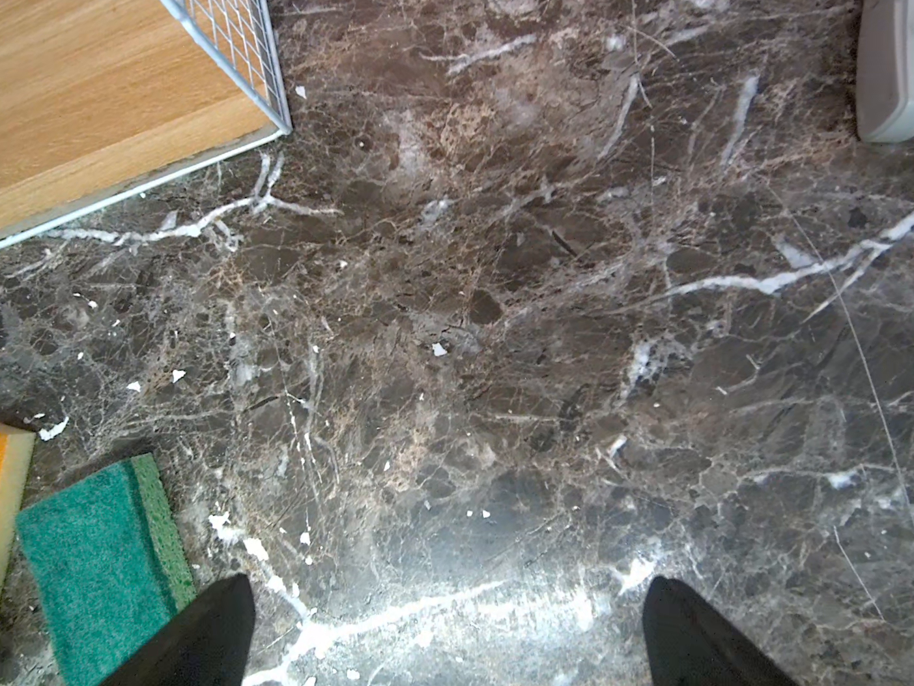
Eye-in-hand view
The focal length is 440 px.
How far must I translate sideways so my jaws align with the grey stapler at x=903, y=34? 18.5cm right
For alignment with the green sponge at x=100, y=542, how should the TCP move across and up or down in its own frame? 18.1cm left, then 9.9cm down
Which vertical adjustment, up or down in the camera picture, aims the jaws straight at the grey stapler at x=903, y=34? up
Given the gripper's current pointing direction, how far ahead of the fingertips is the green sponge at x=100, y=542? approx. 9.8cm
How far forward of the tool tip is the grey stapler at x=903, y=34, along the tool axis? approx. 15.1cm
